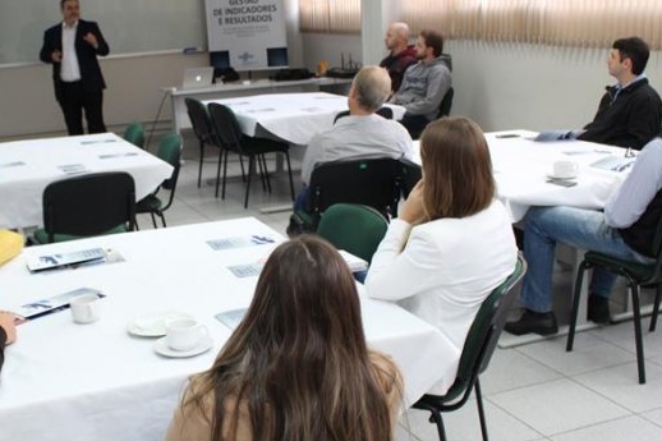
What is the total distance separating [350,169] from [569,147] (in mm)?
1166

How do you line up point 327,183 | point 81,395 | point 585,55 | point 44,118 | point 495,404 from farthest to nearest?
point 44,118 → point 585,55 → point 327,183 → point 495,404 → point 81,395

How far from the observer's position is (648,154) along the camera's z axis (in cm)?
365

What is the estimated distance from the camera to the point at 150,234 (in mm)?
3334

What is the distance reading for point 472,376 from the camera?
2.62 m

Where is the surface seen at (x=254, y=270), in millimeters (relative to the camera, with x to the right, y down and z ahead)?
(-240, 157, 2856)

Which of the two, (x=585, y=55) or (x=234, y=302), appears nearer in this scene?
(x=234, y=302)

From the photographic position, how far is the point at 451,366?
2439mm

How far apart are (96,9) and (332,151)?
6.14 m

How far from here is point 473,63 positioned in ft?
26.1

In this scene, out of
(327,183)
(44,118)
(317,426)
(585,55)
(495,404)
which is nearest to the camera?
(317,426)

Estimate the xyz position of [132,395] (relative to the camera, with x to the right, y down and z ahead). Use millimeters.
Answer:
(-453, 400, 2040)

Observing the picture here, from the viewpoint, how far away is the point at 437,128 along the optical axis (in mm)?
2787

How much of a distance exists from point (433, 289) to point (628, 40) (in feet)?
8.67

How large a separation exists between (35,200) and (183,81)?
540 cm

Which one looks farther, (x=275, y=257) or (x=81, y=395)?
(x=81, y=395)

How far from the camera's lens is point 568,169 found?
4.20 metres

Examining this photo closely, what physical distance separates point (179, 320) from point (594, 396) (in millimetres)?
1940

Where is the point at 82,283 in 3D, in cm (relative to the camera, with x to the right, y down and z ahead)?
(-77, 19, 277)

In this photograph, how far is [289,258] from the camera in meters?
1.55

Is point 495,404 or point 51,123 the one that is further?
point 51,123

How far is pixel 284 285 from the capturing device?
5.04 feet

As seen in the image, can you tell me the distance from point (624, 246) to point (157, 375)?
2.40 m
